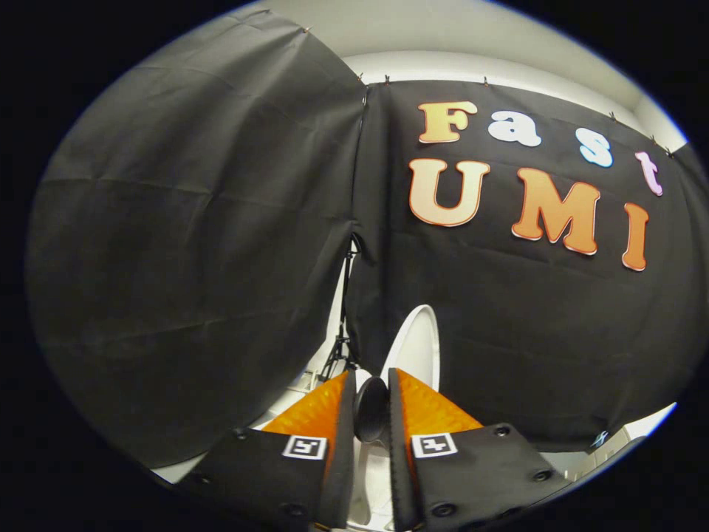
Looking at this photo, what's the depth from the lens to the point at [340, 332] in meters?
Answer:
1.25m.
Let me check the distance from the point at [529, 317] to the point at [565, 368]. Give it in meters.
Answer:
0.35m.
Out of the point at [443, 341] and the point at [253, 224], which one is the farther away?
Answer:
The point at [443, 341].
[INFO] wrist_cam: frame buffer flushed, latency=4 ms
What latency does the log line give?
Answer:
4 ms
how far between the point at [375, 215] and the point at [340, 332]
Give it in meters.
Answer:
0.72m.
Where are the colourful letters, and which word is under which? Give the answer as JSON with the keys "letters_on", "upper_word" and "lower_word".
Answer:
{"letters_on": "black cloth", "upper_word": "Fast", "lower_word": "UMI"}
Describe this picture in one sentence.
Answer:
A wide fisheye view shows a gripper with orange and black fingers in front of a raised white lid, with black cloth hung behind it and colourful letters spelling "Fast UMI" on the cloth.
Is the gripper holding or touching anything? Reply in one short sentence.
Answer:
It seems to have a dark rounded object between its fingers.
